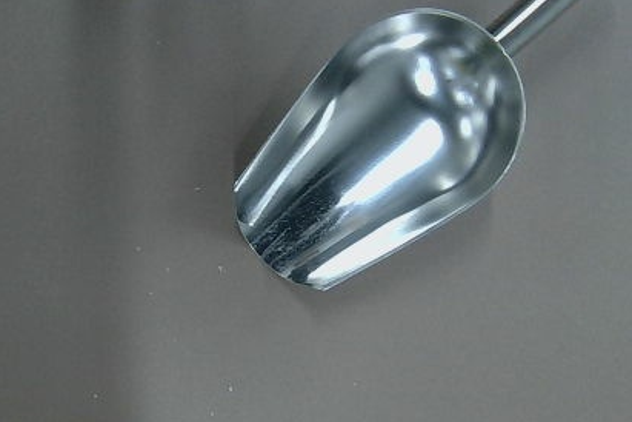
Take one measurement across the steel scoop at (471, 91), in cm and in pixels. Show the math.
Actual span ~ 8.3 cm
Endpoints: (389, 17), (520, 135)
Span in pixels = sqrt((520 - 389)**2 + (135 - 17)**2) = 176 px
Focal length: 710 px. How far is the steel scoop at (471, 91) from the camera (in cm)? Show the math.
Distance = focal length * actual span / span in pixels = 710 * 8.3 / 176 = 33.5 cm
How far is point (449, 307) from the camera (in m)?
0.374
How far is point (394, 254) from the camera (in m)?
0.373
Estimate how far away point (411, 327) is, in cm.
37.4
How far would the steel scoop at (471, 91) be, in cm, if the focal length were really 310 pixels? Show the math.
Distance = focal length * actual span / span in pixels = 310 * 8.3 / 176 = 14.6 cm
